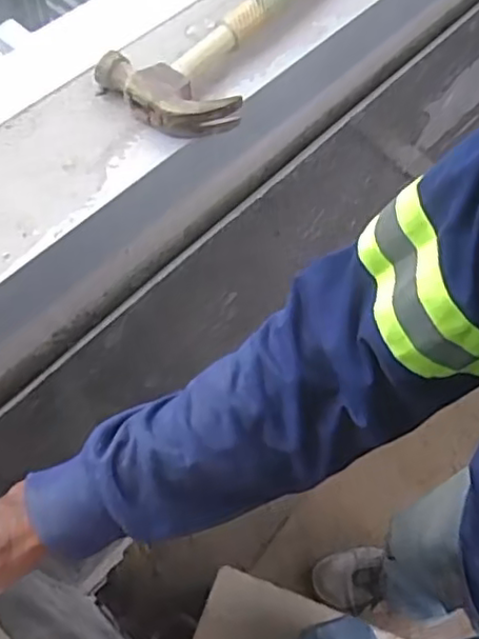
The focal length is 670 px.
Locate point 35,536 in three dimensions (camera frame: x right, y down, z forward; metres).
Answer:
(-0.123, 0.130, 0.424)

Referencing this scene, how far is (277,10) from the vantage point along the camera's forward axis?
599 mm

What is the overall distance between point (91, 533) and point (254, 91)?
14.82 inches

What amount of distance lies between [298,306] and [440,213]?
4.98 inches

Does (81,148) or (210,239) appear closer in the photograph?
(81,148)

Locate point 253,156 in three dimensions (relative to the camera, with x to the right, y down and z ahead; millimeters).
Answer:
(13, -161, 656)

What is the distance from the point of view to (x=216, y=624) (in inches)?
47.20

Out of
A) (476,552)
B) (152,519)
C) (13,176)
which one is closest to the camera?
(152,519)

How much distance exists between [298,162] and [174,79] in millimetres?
157

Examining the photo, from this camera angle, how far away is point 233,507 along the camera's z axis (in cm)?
45.6

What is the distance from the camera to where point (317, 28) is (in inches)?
23.88

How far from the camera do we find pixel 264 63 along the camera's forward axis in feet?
1.929

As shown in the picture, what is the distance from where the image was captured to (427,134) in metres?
0.948

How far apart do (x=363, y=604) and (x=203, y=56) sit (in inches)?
42.74

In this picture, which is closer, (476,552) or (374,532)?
(476,552)

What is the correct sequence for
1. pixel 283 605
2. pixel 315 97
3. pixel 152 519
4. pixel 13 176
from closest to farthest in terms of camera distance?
pixel 152 519
pixel 13 176
pixel 315 97
pixel 283 605

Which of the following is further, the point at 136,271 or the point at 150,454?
the point at 136,271

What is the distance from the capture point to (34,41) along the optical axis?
6.340 ft

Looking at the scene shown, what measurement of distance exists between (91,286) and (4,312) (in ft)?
0.291

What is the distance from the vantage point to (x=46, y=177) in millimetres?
525

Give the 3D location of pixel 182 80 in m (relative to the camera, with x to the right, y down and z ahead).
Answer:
(-0.047, -0.195, 0.540)

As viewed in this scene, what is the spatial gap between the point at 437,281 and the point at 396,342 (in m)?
0.047

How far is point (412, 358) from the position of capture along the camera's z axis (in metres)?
0.374
